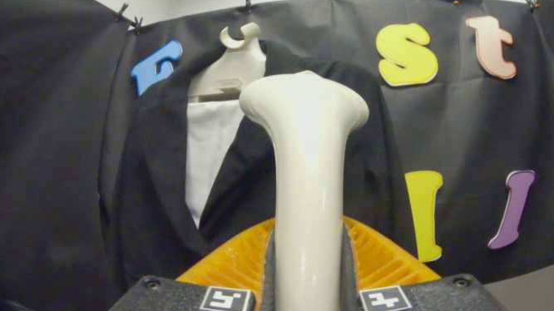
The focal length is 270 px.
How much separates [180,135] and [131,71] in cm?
86.6

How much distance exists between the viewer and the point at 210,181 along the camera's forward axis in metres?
0.33

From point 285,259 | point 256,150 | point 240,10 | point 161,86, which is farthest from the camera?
point 240,10

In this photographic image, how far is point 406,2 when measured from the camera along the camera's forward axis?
0.70 meters

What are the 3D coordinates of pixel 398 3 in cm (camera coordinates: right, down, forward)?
(41.5, -59.3, 71.3)

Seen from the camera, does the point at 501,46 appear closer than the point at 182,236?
No

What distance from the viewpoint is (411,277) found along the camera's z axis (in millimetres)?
82

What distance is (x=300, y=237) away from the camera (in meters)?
0.12

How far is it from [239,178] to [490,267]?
2.651 feet

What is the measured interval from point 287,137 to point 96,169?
37.64 inches

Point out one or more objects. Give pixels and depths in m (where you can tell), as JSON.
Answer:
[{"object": "white shirt", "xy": [206, 158], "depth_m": 0.338}, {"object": "dark jacket", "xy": [147, 183], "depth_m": 0.334}, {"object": "pale hanger", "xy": [228, 66]}, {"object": "steamer", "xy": [306, 207], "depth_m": 0.122}]

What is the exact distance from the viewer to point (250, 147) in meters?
0.30

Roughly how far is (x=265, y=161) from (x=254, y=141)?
2.8 cm

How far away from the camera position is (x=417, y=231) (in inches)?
24.39

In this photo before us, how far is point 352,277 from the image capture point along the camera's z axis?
0.297ft

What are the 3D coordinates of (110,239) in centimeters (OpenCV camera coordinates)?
(-28.0, 17.5, 35.9)

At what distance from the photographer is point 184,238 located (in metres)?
0.30
